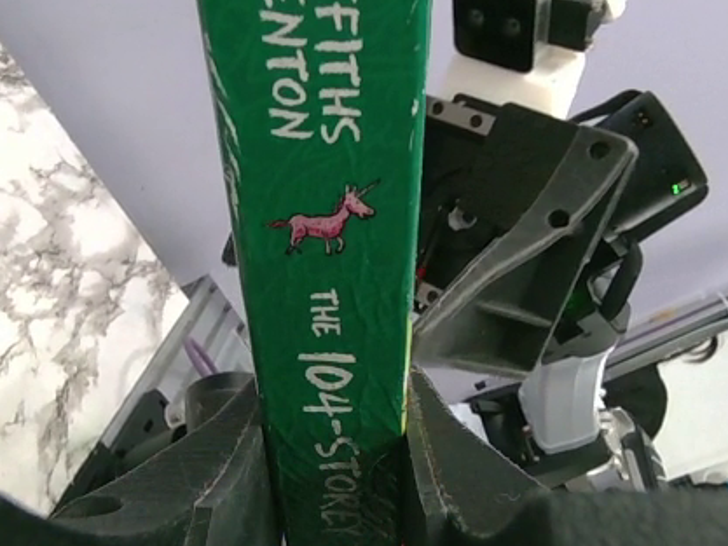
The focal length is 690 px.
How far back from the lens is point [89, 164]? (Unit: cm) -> Depth: 74.5 centimeters.
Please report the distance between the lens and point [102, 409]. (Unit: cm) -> It's about 55.8 centimeters away.
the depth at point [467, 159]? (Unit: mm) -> Estimated at 308 millimeters.
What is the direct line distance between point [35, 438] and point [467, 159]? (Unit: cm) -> That's roughly 36.9 centimeters.
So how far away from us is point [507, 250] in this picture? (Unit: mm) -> About 241 millimeters from the camera.
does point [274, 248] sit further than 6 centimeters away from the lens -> Yes
